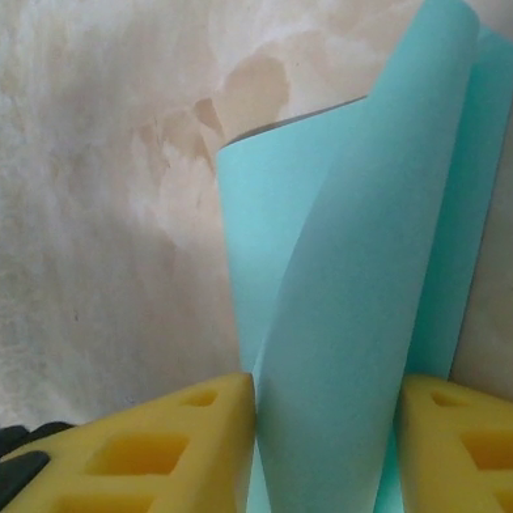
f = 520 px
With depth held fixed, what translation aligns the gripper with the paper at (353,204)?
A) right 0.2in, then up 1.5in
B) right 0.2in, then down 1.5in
A
